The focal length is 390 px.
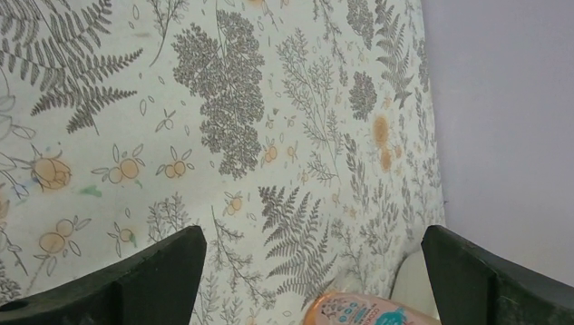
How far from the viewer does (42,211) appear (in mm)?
224

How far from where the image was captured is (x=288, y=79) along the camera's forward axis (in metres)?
0.372

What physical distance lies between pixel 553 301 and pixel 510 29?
22.38 inches

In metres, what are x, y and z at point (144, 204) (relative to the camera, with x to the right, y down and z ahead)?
(-0.095, 0.029, 0.268)

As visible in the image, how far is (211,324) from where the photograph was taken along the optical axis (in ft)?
1.012

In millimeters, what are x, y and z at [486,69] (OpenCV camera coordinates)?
(296, -138, 568)

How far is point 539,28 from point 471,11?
9.5cm

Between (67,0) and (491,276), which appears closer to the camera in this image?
(491,276)

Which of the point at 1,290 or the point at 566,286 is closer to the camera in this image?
the point at 566,286

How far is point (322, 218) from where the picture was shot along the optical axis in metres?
0.414

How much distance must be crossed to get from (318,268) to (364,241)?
3.66 inches

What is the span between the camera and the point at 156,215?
0.898ft

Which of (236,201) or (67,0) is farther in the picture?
(236,201)

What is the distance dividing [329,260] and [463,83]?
0.366 metres

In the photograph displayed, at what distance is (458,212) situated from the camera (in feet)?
2.227

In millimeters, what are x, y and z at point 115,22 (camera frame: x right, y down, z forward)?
(-105, -86, 254)

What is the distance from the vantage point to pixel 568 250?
573mm

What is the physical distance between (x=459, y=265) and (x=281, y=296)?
0.282 metres

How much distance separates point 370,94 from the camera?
0.484m

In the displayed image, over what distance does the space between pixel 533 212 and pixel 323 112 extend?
0.418 meters

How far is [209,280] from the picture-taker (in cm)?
30.7

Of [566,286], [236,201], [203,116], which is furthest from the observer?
[236,201]

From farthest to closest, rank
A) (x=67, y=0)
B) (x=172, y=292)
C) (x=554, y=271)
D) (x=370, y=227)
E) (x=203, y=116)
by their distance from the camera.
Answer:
(x=554, y=271) → (x=370, y=227) → (x=203, y=116) → (x=67, y=0) → (x=172, y=292)
